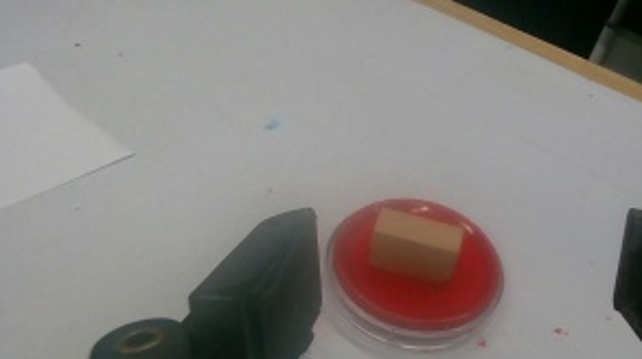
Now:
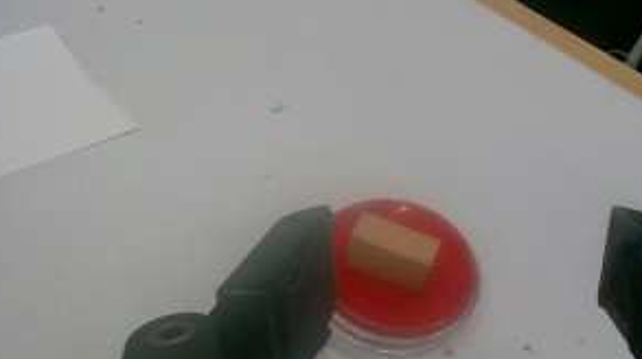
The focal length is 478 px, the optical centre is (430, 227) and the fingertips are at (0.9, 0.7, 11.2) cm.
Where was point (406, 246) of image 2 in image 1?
[431, 236]
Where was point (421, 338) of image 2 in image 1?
[448, 331]
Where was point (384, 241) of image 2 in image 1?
[407, 234]
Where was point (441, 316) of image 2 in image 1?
[469, 307]
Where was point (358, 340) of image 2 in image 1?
[381, 335]
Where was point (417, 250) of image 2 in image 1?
[442, 240]
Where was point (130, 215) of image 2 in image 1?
[133, 238]
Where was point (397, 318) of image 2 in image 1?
[422, 312]
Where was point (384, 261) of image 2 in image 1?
[410, 253]
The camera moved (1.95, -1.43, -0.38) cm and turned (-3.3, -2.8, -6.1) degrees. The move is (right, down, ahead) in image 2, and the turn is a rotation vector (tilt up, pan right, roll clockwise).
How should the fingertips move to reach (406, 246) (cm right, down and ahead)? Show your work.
Same point in image 1: (431, 236)
Lens distortion: small
With the camera's turn undone = (431, 236) rotated by (3.3, 2.8, 6.1) degrees = (455, 210)
Parallax in x = 455 - 406 = 49 px
Pixels from centre = 455 - 430 = 25 px
Depth = (focal length × move right - pixels from centre × move ahead) / parallax = (478 × 1.95 - 25 × (-0.38)) / 49 = (932.1 - (-9.5)) / 49 = 941.6 / 49 = 19.2 cm
Right of the camera = (x - centre x) × depth / focal length = (406 - 430) × 19.2 / 478 = -1.0 cm
Down from the camera = (y - centre y) × depth / focal length = (246 - 227) × 19.2 / 478 = 0.8 cm
Offset = (right, down, depth) - fingertips = (-1.0, 0.8, 19.2) - (0.9, 0.7, 11.2) = (-1.9, 0.1, 8.0) cm
Would the fingertips close on that exact spot? no
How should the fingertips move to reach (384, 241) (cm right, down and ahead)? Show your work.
Same point in image 1: (407, 234)
Lens distortion: small
With the camera's turn undone = (407, 234) rotated by (3.3, 2.8, 6.1) degrees = (431, 205)
Parallax in x = 431 - 384 = 47 px
Pixels from centre = 431 - 430 = 1 px
Depth = (focal length × move right - pixels from centre × move ahead) / parallax = (478 × 1.95 - 1 × (-0.38)) / 47 = (932.1 - (-0.38)) / 47 = 932.48 / 47 = 19.8 cm
Right of the camera = (x - centre x) × depth / focal length = (384 - 430) × 19.8 / 478 = -1.9 cm
Down from the camera = (y - centre y) × depth / focal length = (241 - 227) × 19.8 / 478 = 0.6 cm
Offset = (right, down, depth) - fingertips = (-1.9, 0.6, 19.8) - (0.9, 0.7, 11.2) = (-2.8, -0.1, 8.6) cm
Would the fingertips close on that exact spot? no
